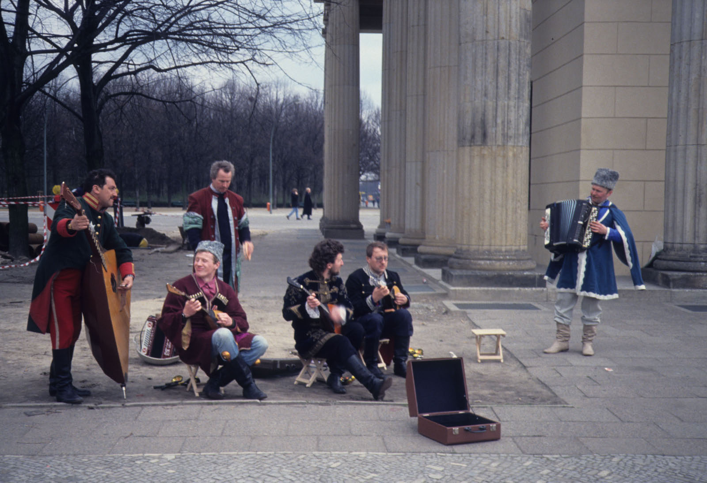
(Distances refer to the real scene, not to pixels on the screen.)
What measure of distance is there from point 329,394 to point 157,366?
6.26 ft

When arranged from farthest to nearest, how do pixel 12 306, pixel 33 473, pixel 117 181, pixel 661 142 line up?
pixel 117 181
pixel 661 142
pixel 12 306
pixel 33 473

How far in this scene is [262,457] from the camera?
4441mm

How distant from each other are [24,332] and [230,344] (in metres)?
4.03

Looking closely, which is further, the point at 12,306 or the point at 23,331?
the point at 12,306

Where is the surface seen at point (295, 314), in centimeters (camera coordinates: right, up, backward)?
(-46, -59, -596)

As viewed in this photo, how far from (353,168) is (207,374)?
2082 cm

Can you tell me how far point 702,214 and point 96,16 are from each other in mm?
10693

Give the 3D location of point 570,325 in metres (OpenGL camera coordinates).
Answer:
(2.47, -0.95, -8.48)

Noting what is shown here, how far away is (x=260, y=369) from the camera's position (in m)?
6.52

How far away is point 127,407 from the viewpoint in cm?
550

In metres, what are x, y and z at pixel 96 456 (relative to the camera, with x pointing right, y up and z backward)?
(-1.54, -1.28, -4.45)

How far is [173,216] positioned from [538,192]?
103 ft

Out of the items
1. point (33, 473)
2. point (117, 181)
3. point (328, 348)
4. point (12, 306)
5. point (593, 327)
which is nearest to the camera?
point (33, 473)

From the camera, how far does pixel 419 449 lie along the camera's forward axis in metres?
4.64

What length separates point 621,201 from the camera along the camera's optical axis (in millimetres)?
13117

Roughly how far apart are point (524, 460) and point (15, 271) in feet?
39.9

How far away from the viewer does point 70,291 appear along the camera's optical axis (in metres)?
5.68

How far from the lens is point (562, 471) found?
4.28 meters

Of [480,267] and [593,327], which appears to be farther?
[480,267]

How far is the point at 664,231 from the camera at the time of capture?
11.8 metres

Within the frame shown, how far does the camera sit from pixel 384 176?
24.7 metres
